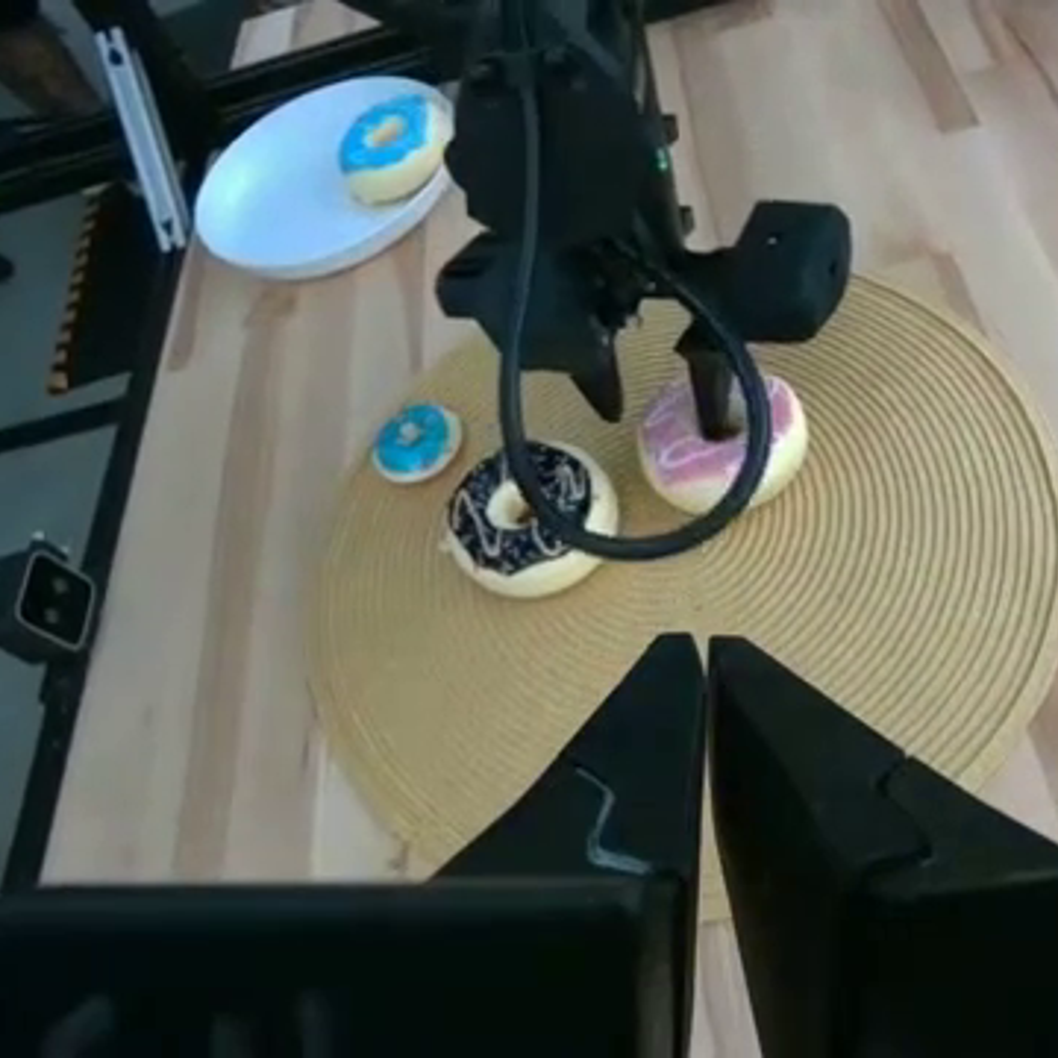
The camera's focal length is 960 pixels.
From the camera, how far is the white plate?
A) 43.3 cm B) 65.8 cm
B
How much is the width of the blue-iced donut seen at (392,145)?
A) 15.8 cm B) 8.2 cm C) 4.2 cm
B
